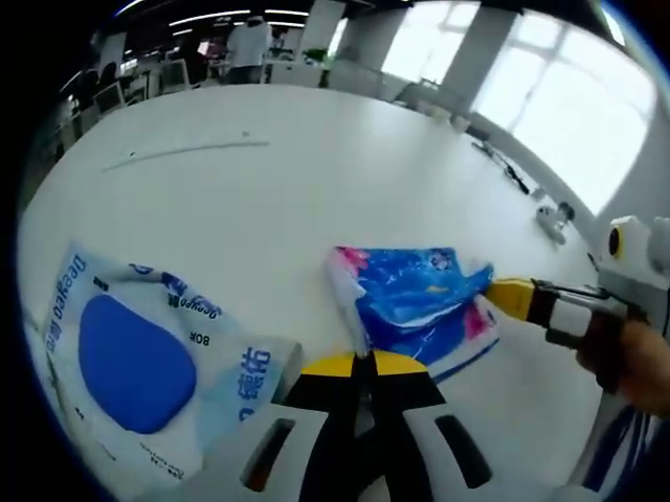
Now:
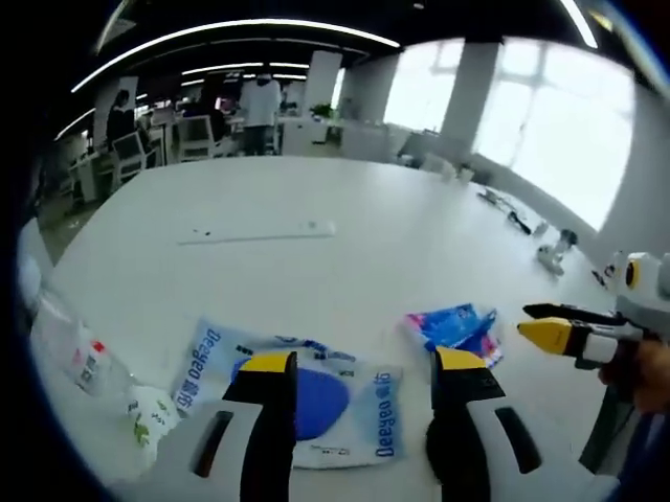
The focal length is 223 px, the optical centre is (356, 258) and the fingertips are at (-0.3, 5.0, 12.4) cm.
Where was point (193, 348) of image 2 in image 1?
[58, 279]
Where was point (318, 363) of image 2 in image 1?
[170, 313]
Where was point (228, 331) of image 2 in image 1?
[94, 258]
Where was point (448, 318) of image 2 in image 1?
[412, 265]
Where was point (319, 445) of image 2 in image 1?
[149, 446]
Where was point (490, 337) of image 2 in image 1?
[479, 308]
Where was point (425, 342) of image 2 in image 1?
[358, 297]
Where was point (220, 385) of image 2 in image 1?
[75, 329]
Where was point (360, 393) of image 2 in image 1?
[215, 380]
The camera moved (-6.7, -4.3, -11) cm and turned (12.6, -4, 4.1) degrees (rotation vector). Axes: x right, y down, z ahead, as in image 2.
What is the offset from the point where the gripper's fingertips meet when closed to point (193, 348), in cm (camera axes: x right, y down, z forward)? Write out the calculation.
In image 1: (58, 279)
Lens distortion: too large to triangulate
Estimated depth ≈ 15.9 cm
Right of the camera ≈ -15.7 cm
Down from the camera ≈ 8.8 cm
From the fingertips = (right, down, depth) − fingertips = (-15.7, 8.8, 15.9) − (-0.3, 5.0, 12.4) = (-15.4, 3.8, 3.5) cm
Between the fingers? no
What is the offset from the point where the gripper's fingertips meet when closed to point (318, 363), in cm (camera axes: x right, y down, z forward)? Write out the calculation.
In image 1: (170, 313)
Lens distortion: too large to triangulate
Estimated depth ≈ 20.6 cm
Right of the camera ≈ -3.8 cm
Down from the camera ≈ 10.7 cm
From the fingertips = (right, down, depth) − fingertips = (-3.8, 10.7, 20.6) − (-0.3, 5.0, 12.4) = (-3.5, 5.7, 8.2) cm
Between the fingers? no
